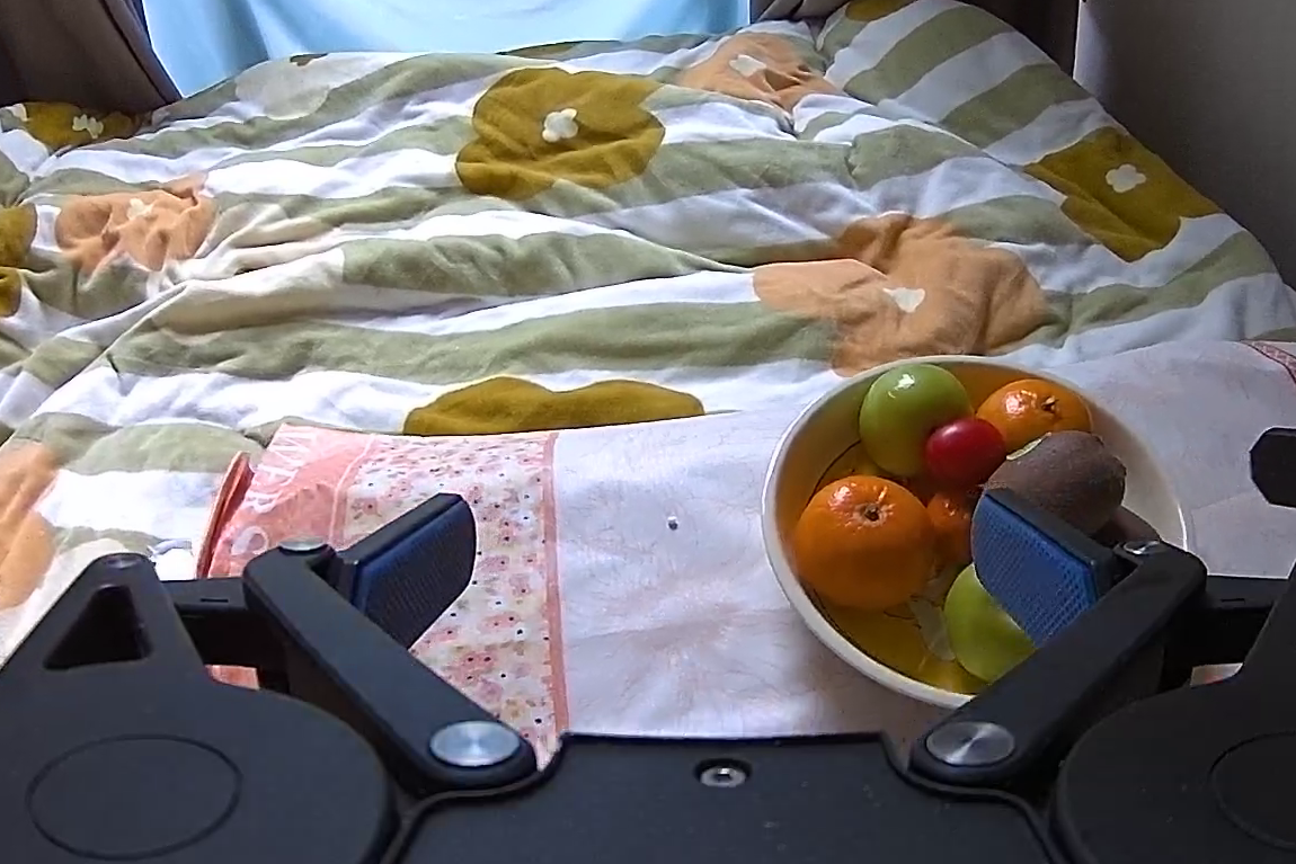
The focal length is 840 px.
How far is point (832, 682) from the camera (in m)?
0.321
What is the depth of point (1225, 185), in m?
1.099
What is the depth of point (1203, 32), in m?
1.085
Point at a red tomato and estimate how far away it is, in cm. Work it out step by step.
Pixel: (964, 453)
Endpoints: (965, 417), (965, 486)
Apparent size = 486 - 417 = 69 px
Real size ≈ 3.0 cm
Distance = focal length · real size / apparent size = 840 · 3.0 / 69 = 36.5 cm
